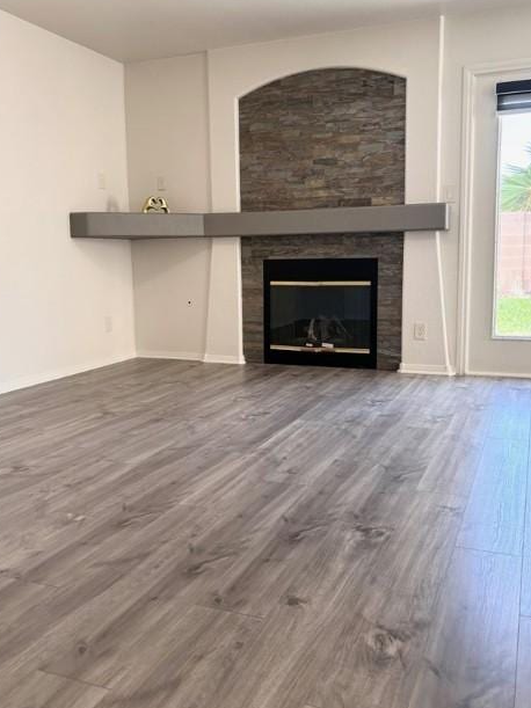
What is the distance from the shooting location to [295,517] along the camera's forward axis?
219cm

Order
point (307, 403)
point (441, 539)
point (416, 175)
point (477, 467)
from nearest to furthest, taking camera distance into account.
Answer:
point (441, 539), point (477, 467), point (307, 403), point (416, 175)

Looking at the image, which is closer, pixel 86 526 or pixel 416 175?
pixel 86 526

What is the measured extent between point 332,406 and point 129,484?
158 cm

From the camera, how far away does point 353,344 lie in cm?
497

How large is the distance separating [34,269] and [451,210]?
9.93 feet

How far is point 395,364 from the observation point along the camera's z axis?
4.81 m

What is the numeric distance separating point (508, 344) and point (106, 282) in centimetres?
323

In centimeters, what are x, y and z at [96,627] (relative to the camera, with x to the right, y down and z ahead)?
(-41, 67, 156)

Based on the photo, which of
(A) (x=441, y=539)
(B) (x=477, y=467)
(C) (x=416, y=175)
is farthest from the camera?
(C) (x=416, y=175)

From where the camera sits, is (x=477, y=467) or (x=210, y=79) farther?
(x=210, y=79)

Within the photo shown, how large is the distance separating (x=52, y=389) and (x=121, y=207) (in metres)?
1.91

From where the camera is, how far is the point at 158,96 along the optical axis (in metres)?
5.31

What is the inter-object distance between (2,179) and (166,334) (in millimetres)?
1941

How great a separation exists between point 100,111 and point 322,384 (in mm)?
2922

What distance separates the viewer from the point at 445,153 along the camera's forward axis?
4.49 metres

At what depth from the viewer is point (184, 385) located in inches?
174

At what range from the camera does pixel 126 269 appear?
5.57 metres

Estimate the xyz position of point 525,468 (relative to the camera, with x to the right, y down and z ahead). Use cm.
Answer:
(108, 47, 264)

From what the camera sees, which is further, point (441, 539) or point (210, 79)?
point (210, 79)

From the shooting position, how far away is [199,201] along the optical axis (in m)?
5.30

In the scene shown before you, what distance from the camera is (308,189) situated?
489cm

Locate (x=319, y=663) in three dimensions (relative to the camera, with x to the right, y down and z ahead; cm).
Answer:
(12, 68, 141)
